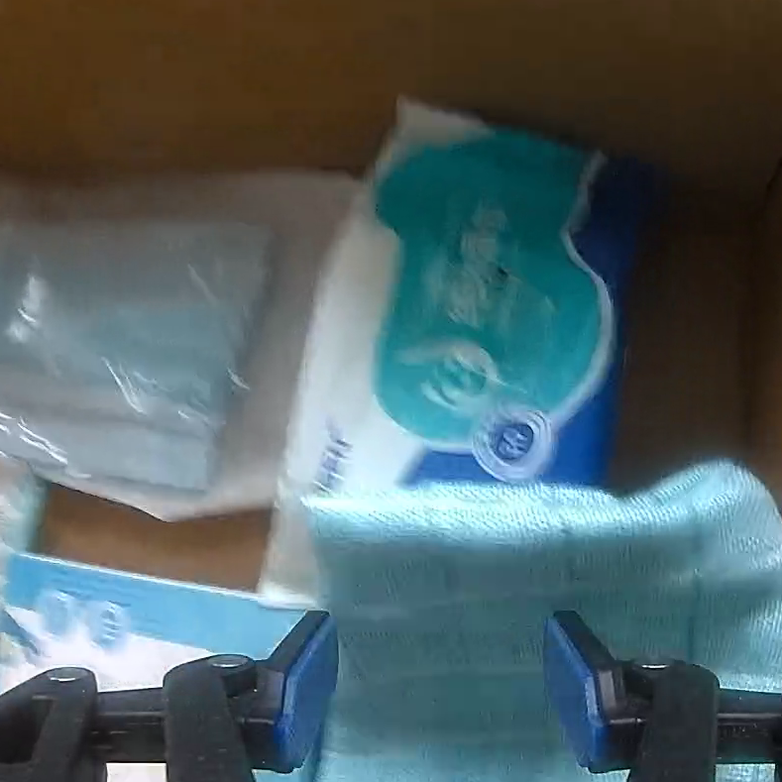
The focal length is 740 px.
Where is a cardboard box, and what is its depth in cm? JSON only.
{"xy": [247, 42], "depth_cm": 17.1}
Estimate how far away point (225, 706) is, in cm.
8.8
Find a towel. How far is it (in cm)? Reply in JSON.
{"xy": [439, 579], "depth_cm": 16.3}
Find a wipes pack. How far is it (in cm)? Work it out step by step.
Pixel: (461, 351)
Opposite edges: (306, 344), (613, 404)
Size in the image = √((613 − 306)² + (404 − 344)²) = 313 px
Physical size ≈ 7.9 cm
Distance = focal length × physical size ÷ size in the image = 740 × 7.9 ÷ 313 = 18.7 cm
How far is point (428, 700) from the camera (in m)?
0.17
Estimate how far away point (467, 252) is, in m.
0.19
